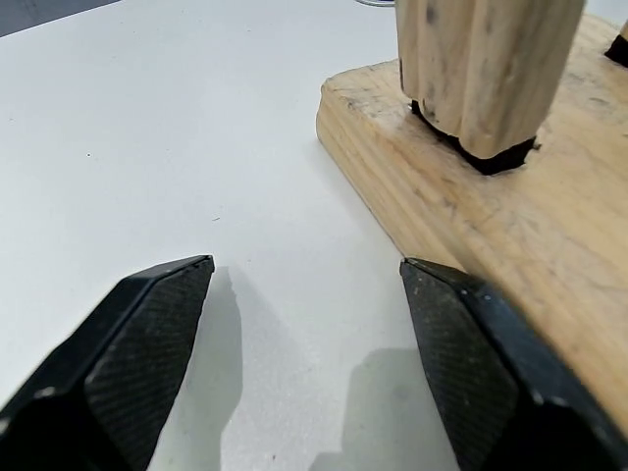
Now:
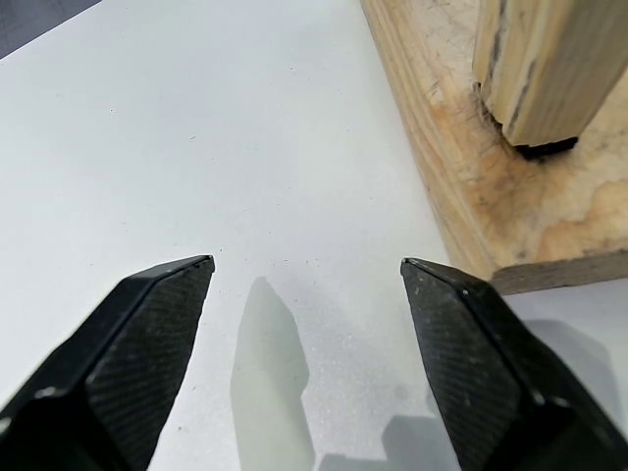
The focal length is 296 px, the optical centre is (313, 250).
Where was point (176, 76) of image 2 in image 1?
[177, 117]
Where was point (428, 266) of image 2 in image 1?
on the gripper
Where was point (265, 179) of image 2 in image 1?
[320, 300]
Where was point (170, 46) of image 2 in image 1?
[169, 76]
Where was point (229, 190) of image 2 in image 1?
[262, 315]
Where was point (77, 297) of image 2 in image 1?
out of view
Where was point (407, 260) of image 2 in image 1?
on the gripper
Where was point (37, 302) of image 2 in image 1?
out of view
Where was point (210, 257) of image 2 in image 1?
on the gripper
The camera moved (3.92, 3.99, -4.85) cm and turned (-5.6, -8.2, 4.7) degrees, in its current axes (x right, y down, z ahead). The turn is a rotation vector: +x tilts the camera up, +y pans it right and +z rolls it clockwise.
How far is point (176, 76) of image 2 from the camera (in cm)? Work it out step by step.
Same point in image 1: (177, 117)
Lens distortion: small
Corrected for the turn = (177, 117) rotated by (5.6, 8.2, -4.7) degrees = (209, 99)
Parallax in x = 209 - 176 = 33 px
Pixels from centre = 209 - 313 = -104 px
Depth = (focal length * move right - pixels from centre * move ahead) / parallax = (296 * 3.92 - (-104) * (-4.85)) / 33 = (1160.32 - 504.4) / 33 = 655.92 / 33 = 19.9 cm
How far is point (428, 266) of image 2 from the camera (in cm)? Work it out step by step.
Same point in image 1: it moves with the camera, so can't triangulate
Depth ≈ 8.1 cm
